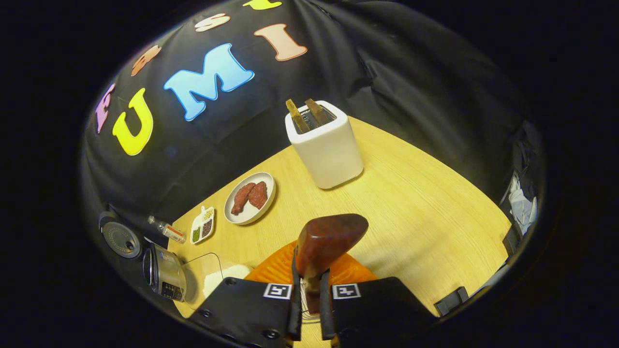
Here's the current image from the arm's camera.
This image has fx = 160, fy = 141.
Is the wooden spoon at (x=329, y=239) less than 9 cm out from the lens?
yep
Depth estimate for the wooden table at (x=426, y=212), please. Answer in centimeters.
21.2 cm
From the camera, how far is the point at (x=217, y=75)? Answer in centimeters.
42.3 cm
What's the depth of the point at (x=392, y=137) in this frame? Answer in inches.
15.4 in
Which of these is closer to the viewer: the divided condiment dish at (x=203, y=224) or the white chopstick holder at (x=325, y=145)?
the white chopstick holder
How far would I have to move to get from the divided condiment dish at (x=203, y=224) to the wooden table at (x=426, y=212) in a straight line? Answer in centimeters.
65.3 cm
